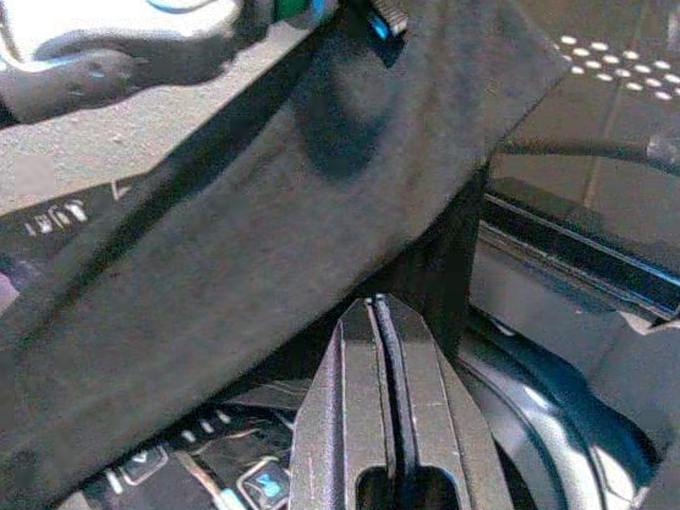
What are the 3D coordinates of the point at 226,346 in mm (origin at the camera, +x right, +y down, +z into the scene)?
(-53, 42, 227)

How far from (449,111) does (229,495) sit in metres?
0.204

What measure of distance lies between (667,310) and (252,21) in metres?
0.356

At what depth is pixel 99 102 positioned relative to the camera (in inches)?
7.89

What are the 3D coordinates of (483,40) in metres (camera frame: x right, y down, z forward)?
(0.074, -0.110, 0.251)

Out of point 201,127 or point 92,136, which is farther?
point 92,136

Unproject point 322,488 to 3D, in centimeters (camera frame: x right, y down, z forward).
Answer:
(-0.2, 3.1, 6.5)

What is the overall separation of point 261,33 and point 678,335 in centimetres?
33.8

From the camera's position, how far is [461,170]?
0.809 ft

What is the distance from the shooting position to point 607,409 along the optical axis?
1.356 ft

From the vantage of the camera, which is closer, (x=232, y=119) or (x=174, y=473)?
(x=174, y=473)

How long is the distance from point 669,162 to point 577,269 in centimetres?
10.5

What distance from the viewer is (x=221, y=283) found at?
238 millimetres

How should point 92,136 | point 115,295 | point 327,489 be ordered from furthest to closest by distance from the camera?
point 92,136
point 115,295
point 327,489

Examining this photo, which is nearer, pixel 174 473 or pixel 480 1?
pixel 174 473

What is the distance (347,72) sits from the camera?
0.243m

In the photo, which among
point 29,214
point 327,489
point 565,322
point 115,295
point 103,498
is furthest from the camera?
point 565,322

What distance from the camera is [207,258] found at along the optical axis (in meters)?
0.239

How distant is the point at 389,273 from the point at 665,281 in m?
0.252

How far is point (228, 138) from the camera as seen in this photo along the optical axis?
238 mm

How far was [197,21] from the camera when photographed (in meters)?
0.191

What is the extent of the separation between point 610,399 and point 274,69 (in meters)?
0.356

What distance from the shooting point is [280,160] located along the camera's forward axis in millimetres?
244
